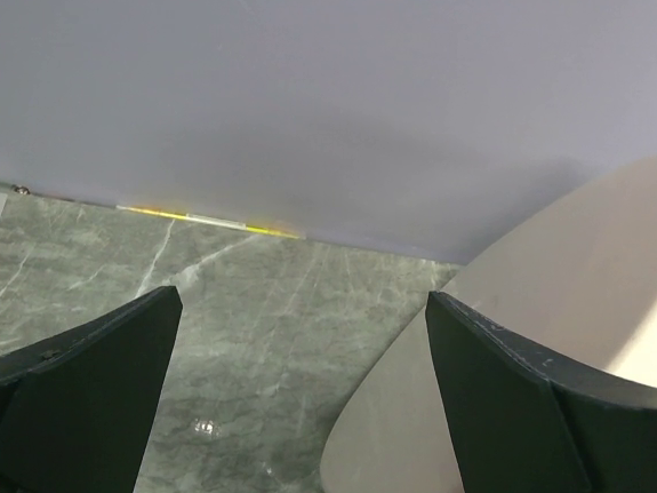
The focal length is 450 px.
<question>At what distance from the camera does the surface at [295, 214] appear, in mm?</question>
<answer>Roughly 355 millimeters</answer>
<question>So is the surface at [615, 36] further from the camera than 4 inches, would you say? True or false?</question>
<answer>True</answer>
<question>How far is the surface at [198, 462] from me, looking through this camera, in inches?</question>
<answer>Roughly 11.5 inches</answer>
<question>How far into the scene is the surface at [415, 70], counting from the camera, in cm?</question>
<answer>Roughly 21.8 centimeters</answer>
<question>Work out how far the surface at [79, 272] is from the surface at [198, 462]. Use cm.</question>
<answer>Roughly 15.4 centimeters</answer>
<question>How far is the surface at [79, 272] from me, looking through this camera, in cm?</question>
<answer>Roughly 30.9 centimeters</answer>
